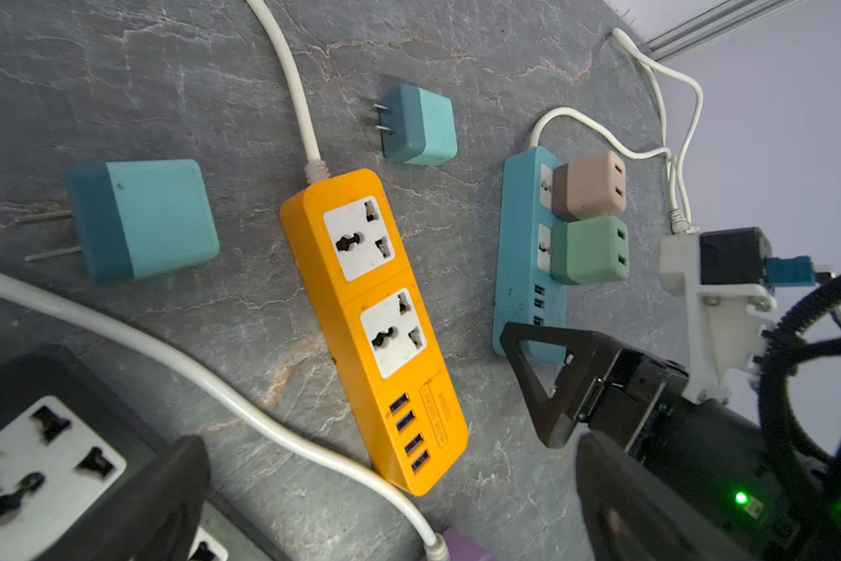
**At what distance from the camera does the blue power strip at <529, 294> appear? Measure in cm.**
27.0

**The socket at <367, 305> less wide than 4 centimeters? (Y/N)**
N.

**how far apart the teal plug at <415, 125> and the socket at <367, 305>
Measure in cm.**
11.0

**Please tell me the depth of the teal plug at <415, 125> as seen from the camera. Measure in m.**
0.231

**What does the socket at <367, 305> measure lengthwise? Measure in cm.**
15.8

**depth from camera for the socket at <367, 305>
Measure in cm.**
18.8

